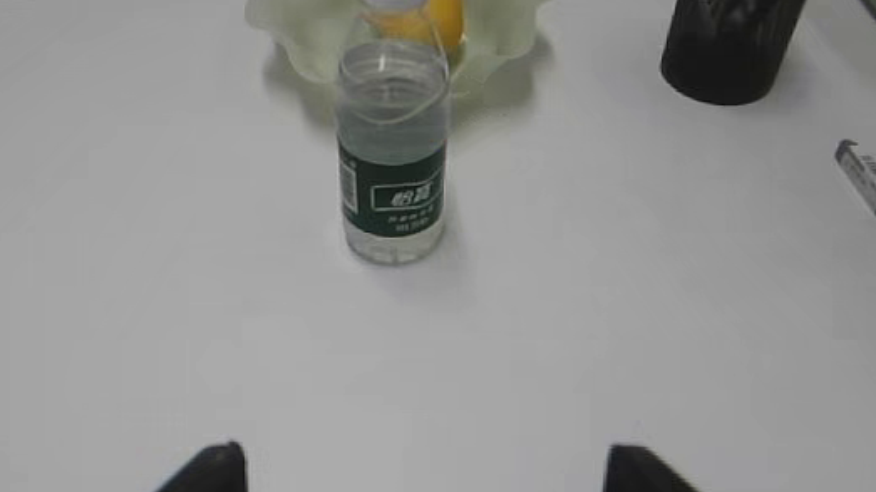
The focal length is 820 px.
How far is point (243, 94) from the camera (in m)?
0.58
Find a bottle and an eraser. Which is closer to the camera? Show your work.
Bottle: pixel (394, 66), depth ~ 38.8 cm
Eraser: pixel (863, 169), depth ~ 50.1 cm
Compare the depths: 38.8 < 50.1
Answer: bottle
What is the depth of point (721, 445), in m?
0.39
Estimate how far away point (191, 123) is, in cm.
55.6
